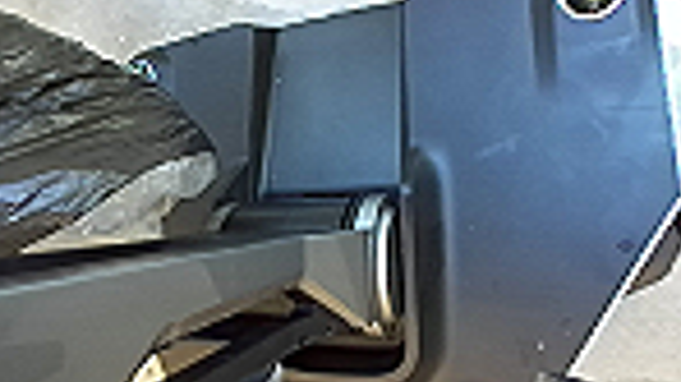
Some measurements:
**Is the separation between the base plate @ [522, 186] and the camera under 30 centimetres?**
no

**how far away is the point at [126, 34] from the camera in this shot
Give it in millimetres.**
957

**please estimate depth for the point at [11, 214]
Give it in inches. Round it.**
9

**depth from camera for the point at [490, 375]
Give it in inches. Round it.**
14

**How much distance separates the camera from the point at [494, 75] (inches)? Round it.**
16

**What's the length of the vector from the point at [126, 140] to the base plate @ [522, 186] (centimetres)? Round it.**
33

